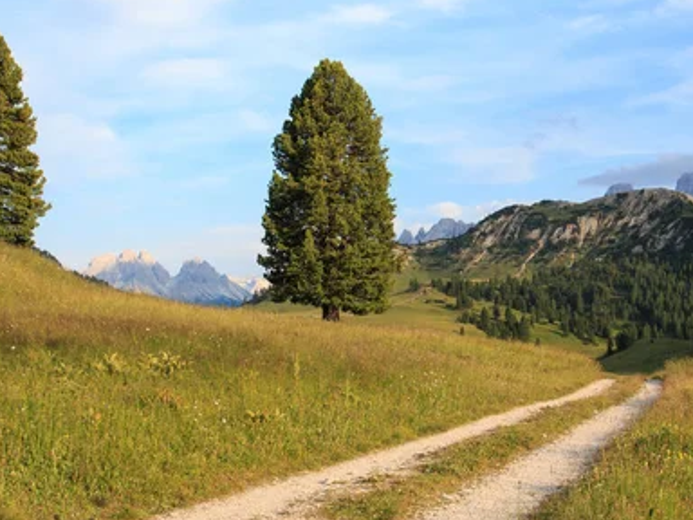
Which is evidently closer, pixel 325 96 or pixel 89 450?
pixel 89 450

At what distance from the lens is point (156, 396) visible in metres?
13.0

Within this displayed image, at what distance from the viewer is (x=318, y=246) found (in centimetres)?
3474

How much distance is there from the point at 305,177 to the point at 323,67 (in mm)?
7004

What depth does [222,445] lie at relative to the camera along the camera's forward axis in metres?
11.2

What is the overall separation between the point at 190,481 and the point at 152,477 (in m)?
0.58

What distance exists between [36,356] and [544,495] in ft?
38.7

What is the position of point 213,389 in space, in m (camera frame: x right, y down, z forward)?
(-3.07, 3.01, 14.15)

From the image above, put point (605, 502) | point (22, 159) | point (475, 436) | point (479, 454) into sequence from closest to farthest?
point (605, 502), point (479, 454), point (475, 436), point (22, 159)

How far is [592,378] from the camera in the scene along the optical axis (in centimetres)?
3156

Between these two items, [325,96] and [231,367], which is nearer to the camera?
[231,367]

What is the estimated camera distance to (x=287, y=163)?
35.0m

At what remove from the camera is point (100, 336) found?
16888 mm

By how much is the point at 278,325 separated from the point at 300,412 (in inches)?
498

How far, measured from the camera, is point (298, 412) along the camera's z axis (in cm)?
1379

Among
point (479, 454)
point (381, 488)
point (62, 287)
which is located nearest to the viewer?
point (381, 488)

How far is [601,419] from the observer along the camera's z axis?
1757 cm

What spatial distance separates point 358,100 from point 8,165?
77.4 feet

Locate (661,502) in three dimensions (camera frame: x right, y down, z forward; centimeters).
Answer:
(400, 309, 749)

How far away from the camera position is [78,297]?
94.9 ft

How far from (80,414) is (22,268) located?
79.0 ft

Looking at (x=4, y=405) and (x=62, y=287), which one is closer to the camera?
(x=4, y=405)

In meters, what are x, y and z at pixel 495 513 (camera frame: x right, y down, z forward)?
(2.10, 3.58, 8.39)
